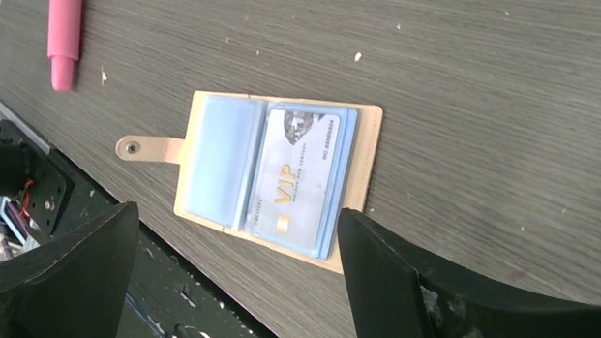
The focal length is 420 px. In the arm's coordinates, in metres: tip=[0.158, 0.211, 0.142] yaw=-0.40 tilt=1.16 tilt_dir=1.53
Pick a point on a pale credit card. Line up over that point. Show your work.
Pale credit card: pixel (286, 198)
Spot straight below the gripper: (373, 223)
Gap right in the picture: about -0.054 m
Gap up in the picture: about 0.017 m
Picture right, in the arm's axes = (cos(yaw), sin(yaw)) = (cos(-0.40), sin(-0.40)) = (0.921, -0.389)
Picture up, in the arm's axes = (-sin(yaw), cos(yaw)) = (0.389, 0.921)
Move = gap right * picture right + gap up * picture up = -0.054 * (0.921, -0.389) + 0.017 * (0.389, 0.921) = (-0.043, 0.037) m
Goal = tip + move = (0.158, 0.211) + (-0.043, 0.037) = (0.115, 0.248) m
Length of the move = sqrt((-0.043)^2 + 0.037^2) = 0.057 m
Already lined up (within 0.02 m)? 0.057 >= 0.02, so no
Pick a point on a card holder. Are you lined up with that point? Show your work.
Card holder: pixel (275, 154)
Spot straight below the gripper: (373, 223)
Gap right in the picture: about -0.062 m
Gap up in the picture: about 0.047 m
Picture right, in the arm's axes = (cos(yaw), sin(yaw)) = (cos(-0.40), sin(-0.40)) = (0.921, -0.389)
Picture up, in the arm's axes = (-sin(yaw), cos(yaw)) = (0.389, 0.921)
Move = gap right * picture right + gap up * picture up = -0.062 * (0.921, -0.389) + 0.047 * (0.389, 0.921) = (-0.039, 0.067) m
Goal = tip + move = (0.158, 0.211) + (-0.039, 0.067) = (0.119, 0.278) m
Length of the move = sqrt((-0.039)^2 + 0.067^2) = 0.078 m
Lined up (within 0.02 m)? 0.078 >= 0.02, so no
